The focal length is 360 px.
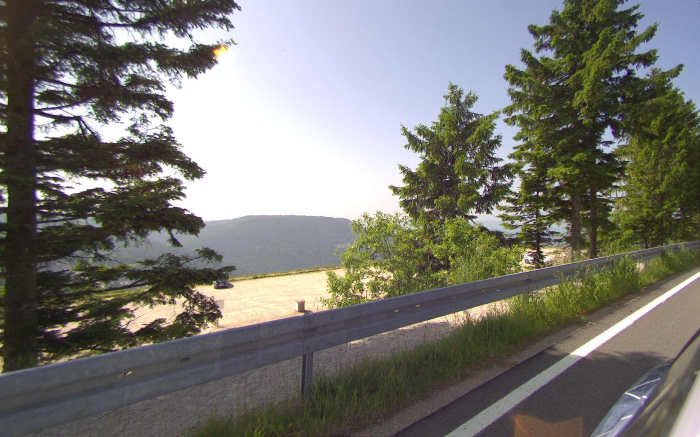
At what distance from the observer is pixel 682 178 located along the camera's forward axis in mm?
26753

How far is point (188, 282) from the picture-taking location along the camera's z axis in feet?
148

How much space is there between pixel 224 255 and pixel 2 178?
11.1ft

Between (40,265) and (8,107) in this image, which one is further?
(40,265)

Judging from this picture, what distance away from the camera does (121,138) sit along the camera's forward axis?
21.5 ft

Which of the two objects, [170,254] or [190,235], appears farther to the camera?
[170,254]

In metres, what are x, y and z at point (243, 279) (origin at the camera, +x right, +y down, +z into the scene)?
(-13.42, 8.27, 47.67)

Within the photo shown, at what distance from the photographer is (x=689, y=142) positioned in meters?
26.1

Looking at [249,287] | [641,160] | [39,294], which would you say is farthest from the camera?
[249,287]

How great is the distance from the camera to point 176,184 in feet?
26.0

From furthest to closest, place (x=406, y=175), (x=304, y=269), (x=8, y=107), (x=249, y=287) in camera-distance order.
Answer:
1. (x=304, y=269)
2. (x=249, y=287)
3. (x=406, y=175)
4. (x=8, y=107)

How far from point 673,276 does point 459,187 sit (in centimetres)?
609

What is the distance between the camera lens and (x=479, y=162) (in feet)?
38.5

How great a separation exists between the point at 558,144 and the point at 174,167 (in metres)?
16.9

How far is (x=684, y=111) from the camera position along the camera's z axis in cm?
2960

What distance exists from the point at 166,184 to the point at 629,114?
18.8 m

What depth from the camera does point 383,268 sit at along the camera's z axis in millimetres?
7633

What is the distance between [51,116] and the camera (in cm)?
539

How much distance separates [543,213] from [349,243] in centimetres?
1313

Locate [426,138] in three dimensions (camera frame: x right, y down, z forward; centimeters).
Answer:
(285, -253, 1265)

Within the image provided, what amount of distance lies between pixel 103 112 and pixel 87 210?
1.74m

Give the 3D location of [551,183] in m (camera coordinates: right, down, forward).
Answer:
(9.88, -1.43, 17.33)

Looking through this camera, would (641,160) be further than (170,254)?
Yes
